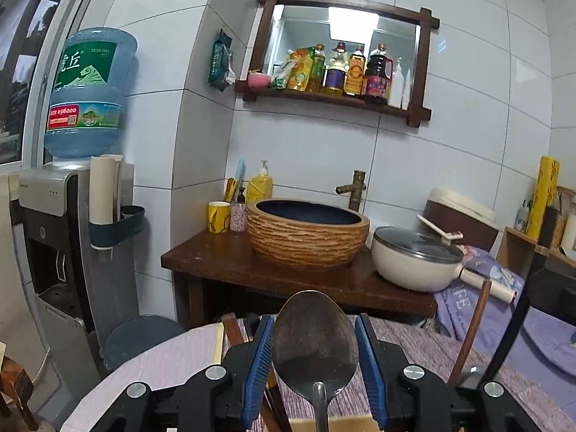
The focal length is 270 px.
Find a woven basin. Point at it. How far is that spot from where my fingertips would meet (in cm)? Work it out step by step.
Where the fingertips would meet: pixel (315, 322), depth ≈ 13.1 cm
Woven basin: pixel (293, 233), depth ≈ 68.1 cm
Forward = object depth - fingertip depth = 68.1 - 13.1 = 55.0 cm
Right of the fingertips ≈ -5.7 cm
Down from the fingertips ≈ -7.8 cm
Total distance = √(forward² + right² + down²) = √(55.0² + (-5.7)² + (-7.8)²) = 55.8 cm
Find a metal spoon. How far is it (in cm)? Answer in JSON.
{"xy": [315, 350], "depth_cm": 10.0}
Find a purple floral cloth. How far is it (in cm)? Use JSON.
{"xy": [538, 356], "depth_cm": 50.5}
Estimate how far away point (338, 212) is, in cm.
95.4
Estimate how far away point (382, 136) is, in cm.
98.3
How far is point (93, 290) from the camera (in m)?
0.581
